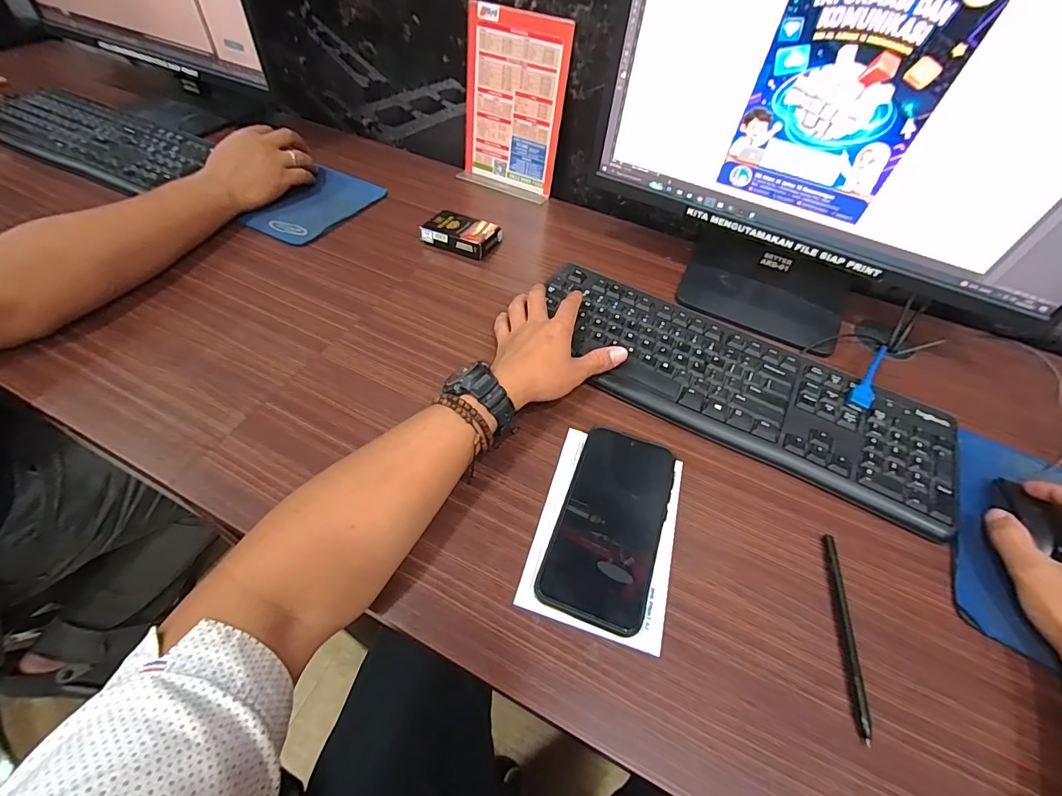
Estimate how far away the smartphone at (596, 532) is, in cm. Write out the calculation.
Edge pixels: (642, 440), (582, 620)
Actual span across the view: about 15.5 cm
Span in pixels = sqrt((642 - 582)^2 + (620 - 440)^2) = 190 px
Focal length: about 450 px
Depth = focal length * actual span / span in pixels = 450 * 15.5 / 190 = 36.7 cm
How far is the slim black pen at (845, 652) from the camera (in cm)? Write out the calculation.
Edge pixels: (826, 534), (866, 744)
Actual span across the view: about 15.7 cm
Span in pixels = sqrt((866 - 826)^2 + (744 - 534)^2) = 214 px
Depth = focal length * actual span / span in pixels = 450 * 15.7 / 214 = 33.0 cm
